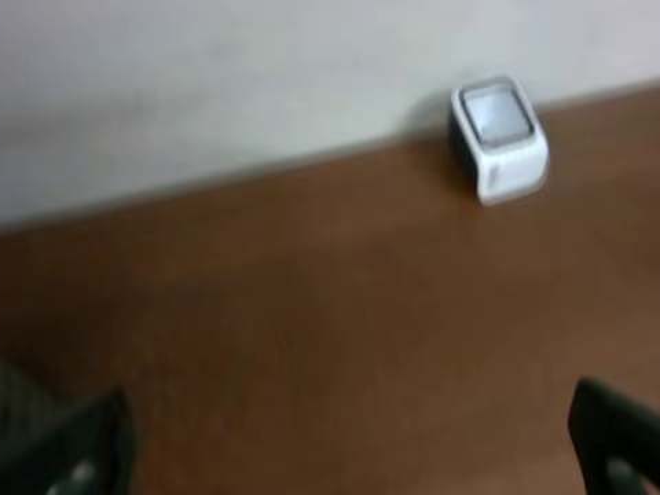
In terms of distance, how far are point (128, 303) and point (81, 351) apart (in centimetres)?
6.9

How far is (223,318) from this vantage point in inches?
19.84

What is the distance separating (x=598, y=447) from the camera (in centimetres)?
8.0

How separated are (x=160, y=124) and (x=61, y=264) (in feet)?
0.711

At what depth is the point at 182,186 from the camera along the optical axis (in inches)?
24.47

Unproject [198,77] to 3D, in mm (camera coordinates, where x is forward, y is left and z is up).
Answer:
(501, 144, 188)

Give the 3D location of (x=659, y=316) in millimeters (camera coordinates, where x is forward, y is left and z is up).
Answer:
(442, -343, -72)

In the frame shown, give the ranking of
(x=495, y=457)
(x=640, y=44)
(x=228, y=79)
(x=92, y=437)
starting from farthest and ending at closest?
(x=640, y=44) → (x=228, y=79) → (x=495, y=457) → (x=92, y=437)

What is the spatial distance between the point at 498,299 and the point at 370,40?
320 mm

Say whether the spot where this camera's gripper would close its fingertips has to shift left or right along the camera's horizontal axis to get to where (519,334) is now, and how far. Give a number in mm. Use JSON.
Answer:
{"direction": "right", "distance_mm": 192}

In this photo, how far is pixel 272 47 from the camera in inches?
19.14

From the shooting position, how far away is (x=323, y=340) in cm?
47.5

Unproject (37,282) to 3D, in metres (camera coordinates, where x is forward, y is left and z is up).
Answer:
(0.562, 0.357, -0.043)

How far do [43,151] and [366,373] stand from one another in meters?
0.456

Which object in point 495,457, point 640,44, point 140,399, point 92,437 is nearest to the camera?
point 92,437

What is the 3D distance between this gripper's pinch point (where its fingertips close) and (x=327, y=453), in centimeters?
35.5

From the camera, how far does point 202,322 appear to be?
50.4 centimetres

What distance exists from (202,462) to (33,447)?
397mm

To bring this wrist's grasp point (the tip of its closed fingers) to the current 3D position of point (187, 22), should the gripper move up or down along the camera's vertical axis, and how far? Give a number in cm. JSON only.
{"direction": "up", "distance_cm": 25.7}

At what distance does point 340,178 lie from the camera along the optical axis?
0.596 metres

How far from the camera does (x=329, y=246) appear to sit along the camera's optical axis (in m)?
0.539

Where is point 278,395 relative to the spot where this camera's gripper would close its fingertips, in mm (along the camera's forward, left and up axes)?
(354, 55, -114)

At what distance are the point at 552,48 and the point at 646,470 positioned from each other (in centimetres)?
61.0

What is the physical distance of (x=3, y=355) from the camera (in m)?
0.512

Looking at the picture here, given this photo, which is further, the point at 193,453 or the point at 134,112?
the point at 134,112

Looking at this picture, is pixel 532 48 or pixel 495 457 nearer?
pixel 495 457

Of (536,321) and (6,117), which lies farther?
(6,117)
